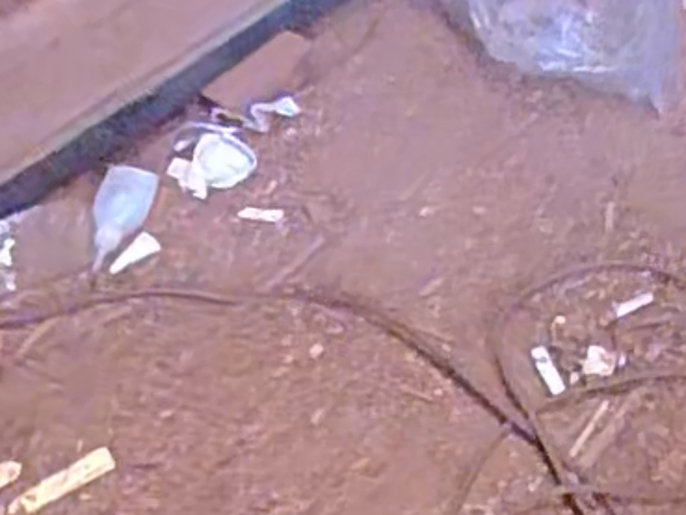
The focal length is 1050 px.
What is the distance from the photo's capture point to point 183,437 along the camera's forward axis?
65.4cm

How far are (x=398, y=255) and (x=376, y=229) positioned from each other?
0.088 feet

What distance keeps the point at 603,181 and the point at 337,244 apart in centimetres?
19.3

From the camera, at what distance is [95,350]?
695 mm

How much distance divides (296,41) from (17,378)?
12.30 inches

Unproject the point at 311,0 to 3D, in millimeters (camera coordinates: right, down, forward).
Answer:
(-22, -197, 823)

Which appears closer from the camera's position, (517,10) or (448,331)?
(448,331)

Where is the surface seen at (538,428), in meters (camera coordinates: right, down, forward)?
(0.120, 0.105, 0.630)

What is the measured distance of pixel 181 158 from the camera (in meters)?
0.77

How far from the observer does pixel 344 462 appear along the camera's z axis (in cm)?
63.1

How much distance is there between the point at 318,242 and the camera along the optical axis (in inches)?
28.62

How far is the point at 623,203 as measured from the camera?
2.348 ft

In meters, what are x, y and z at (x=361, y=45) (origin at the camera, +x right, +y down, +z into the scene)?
(0.016, -0.162, 0.810)

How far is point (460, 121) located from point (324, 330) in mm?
199

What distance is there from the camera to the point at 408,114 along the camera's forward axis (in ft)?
2.59

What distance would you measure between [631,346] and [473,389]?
10.5cm

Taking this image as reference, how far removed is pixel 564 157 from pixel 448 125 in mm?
90

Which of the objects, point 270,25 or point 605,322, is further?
point 270,25

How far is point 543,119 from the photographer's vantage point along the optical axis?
2.526 ft

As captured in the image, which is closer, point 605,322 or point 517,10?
point 605,322

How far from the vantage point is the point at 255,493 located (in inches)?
24.59
